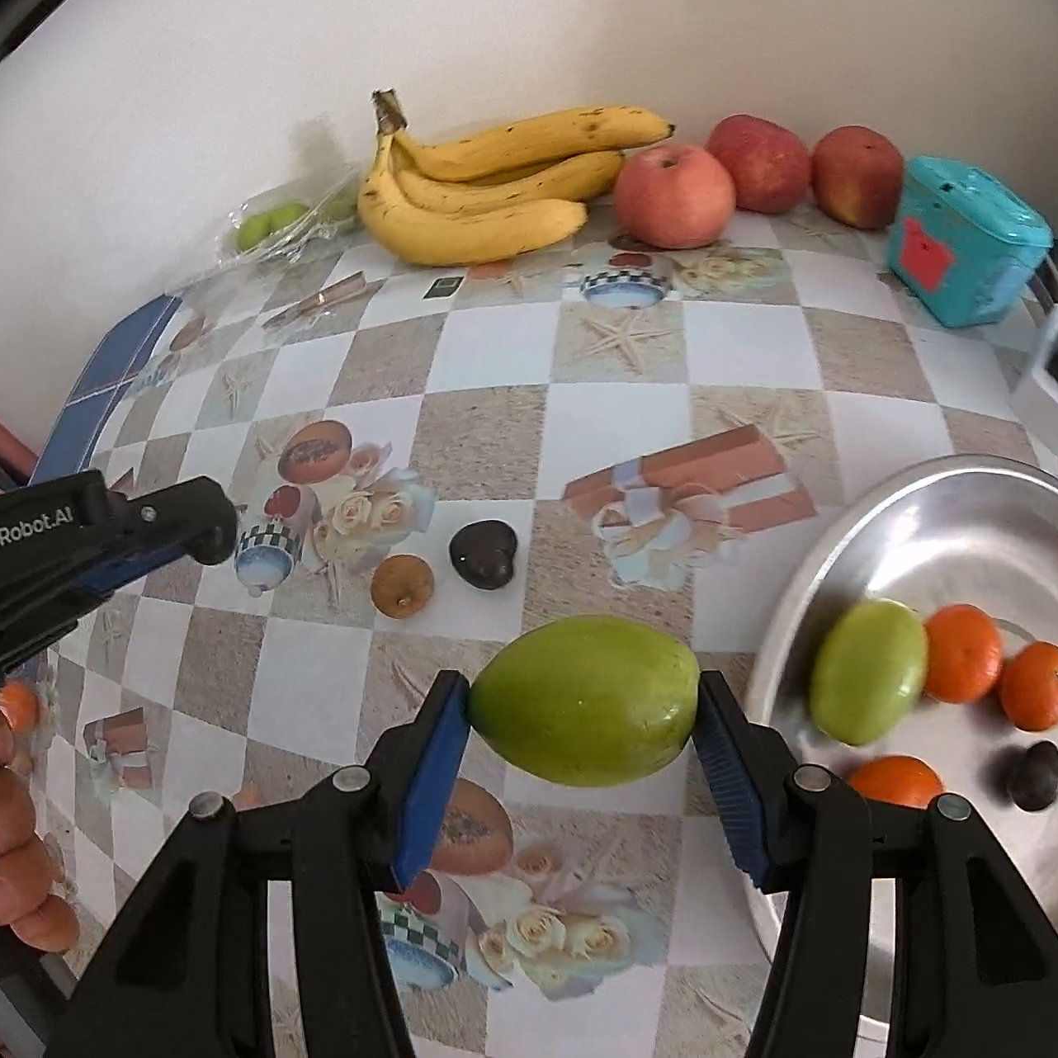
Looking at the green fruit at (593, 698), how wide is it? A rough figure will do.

5 centimeters

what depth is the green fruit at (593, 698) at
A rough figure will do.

10 centimeters

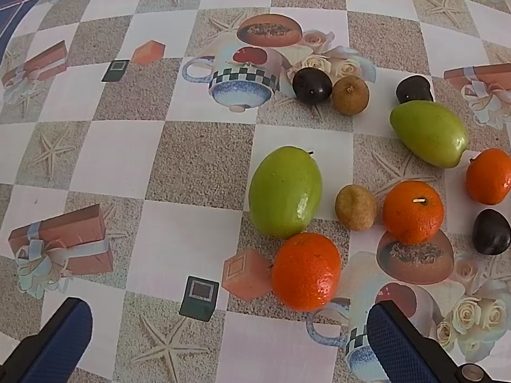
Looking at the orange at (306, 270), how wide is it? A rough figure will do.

3 centimeters

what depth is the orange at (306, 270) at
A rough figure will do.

15 centimeters

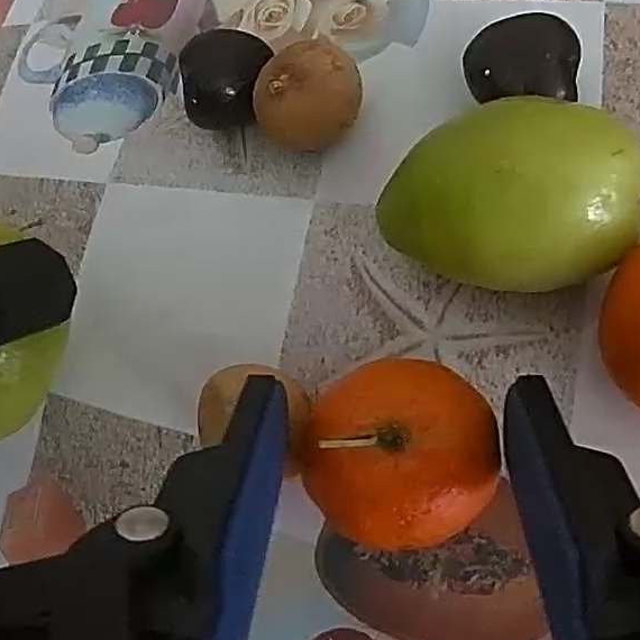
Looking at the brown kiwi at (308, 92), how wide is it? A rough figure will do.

3 centimeters

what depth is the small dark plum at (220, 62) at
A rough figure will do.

17 centimeters

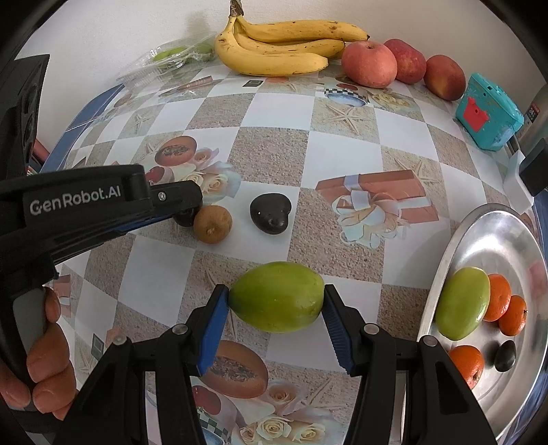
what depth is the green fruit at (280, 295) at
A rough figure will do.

10 centimeters

